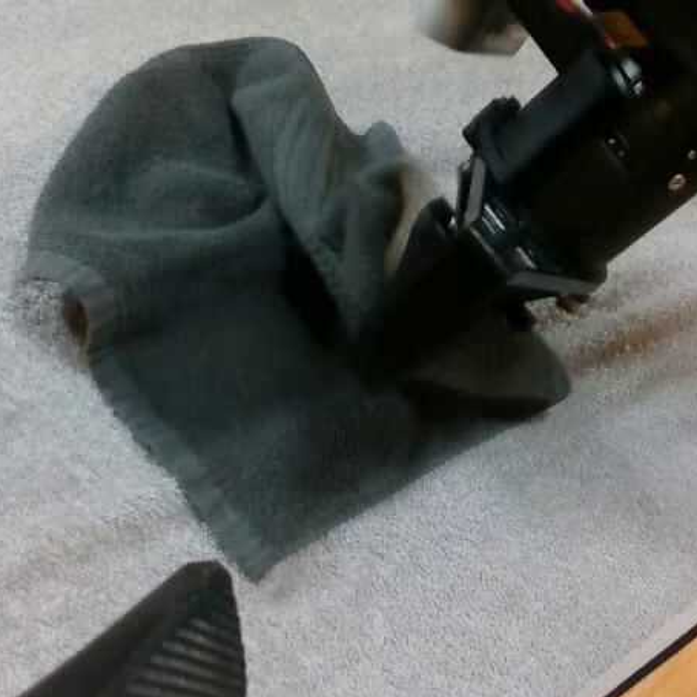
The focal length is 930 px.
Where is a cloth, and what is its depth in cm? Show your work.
Pixel: (217, 218)
Edge pixels: (118, 84), (406, 482)
Size in the image = sqrt((406 - 118)**2 + (482 - 84)**2) = 491 px
True size ~ 21.5 cm
Distance = focal length * true size / size in the image = 930 * 21.5 / 491 = 40.7 cm
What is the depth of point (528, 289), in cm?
31.5
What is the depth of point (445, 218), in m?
0.314
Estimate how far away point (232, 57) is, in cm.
43.5
